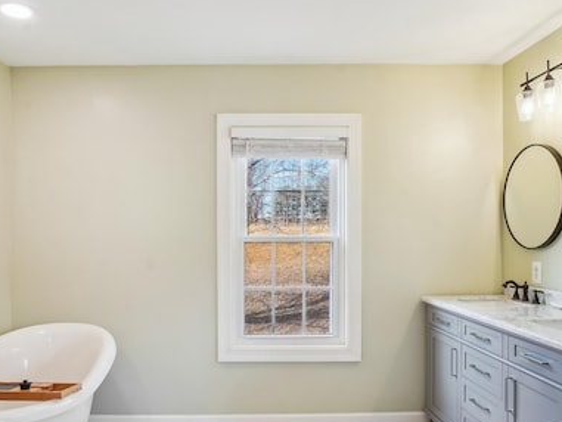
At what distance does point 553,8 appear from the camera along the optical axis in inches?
105

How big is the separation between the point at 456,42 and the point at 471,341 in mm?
1805

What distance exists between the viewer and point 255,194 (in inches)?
134

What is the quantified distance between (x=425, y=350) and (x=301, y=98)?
6.45ft

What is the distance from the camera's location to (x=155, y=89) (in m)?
3.28

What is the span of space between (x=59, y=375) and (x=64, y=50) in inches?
81.3

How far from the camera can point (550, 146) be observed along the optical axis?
9.59 feet

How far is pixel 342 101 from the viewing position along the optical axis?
11.1ft

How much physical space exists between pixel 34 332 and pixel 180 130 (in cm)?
166

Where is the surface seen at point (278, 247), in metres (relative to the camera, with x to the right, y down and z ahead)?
(-0.03, 0.27, 3.41)

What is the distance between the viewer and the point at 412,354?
336 centimetres

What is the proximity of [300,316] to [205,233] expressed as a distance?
0.91 meters

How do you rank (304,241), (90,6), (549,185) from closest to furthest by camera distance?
(90,6) → (549,185) → (304,241)

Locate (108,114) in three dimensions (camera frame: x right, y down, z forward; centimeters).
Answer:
(-121, -67, 325)

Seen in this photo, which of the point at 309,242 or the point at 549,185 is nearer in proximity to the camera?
the point at 549,185

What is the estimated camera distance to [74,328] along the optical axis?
2.96 m

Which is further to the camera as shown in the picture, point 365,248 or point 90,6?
point 365,248

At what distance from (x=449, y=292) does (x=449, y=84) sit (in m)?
1.46

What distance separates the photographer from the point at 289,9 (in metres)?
2.55

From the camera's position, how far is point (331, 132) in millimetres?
3370

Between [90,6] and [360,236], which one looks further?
[360,236]

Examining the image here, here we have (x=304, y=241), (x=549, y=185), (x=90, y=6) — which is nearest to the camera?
(x=90, y=6)

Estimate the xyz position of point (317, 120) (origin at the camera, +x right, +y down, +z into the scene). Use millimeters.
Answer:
(245, -622, 3349)
